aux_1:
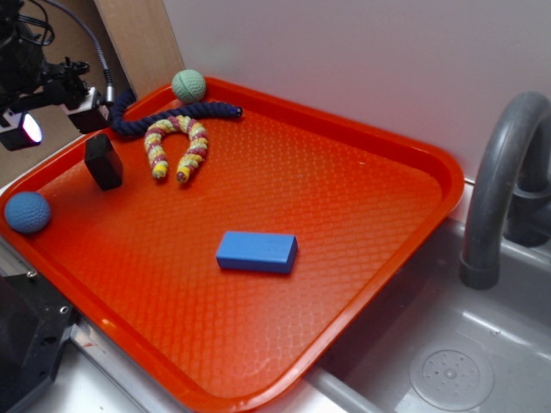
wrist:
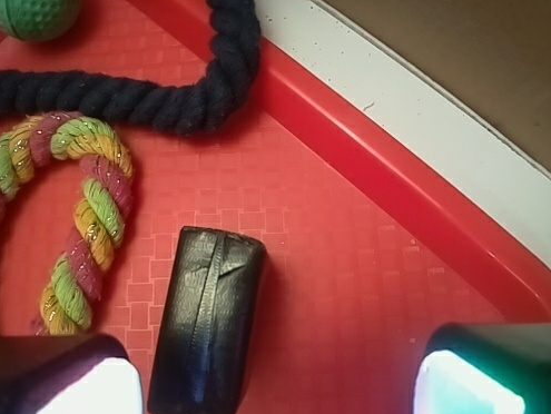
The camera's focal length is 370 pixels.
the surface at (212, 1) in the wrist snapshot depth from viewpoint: 137 mm
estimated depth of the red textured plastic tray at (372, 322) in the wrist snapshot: 125 mm
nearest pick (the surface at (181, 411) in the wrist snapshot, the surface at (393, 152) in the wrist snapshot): the surface at (181, 411) in the wrist snapshot
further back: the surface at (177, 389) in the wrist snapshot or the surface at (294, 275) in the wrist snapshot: the surface at (294, 275) in the wrist snapshot
